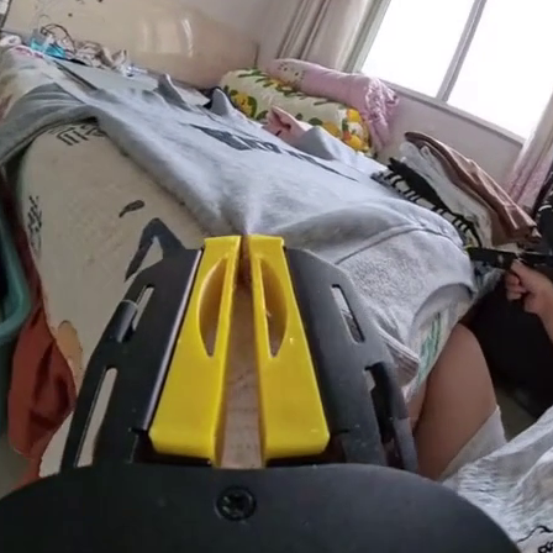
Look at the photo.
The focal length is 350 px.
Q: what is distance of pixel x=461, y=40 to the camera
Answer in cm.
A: Approximately 219.1 centimeters.
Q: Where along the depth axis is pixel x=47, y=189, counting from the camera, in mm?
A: Approximately 326 millimeters.
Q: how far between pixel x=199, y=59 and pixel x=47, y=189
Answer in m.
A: Approximately 3.108 meters.
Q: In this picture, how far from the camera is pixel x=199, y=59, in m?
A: Approximately 2.743 meters.
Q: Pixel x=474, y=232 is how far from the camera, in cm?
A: Approximately 90.6 centimeters.
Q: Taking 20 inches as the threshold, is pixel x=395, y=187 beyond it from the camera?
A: Yes.
